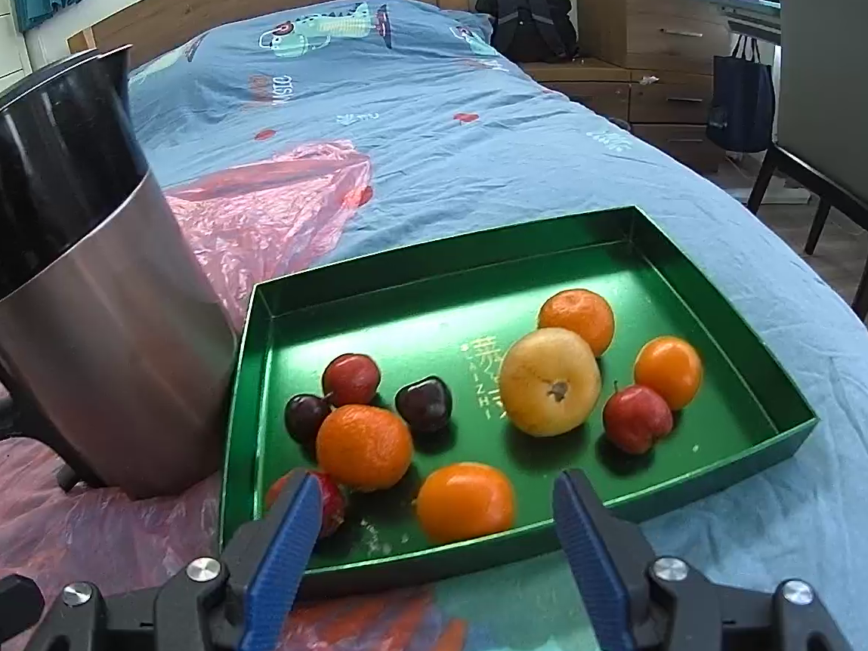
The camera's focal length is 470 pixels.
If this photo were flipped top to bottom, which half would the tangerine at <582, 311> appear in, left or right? right
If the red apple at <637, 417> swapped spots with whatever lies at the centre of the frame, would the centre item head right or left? right
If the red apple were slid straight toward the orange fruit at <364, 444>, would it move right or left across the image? left
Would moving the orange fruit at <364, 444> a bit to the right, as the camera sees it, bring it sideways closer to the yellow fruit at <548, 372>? yes
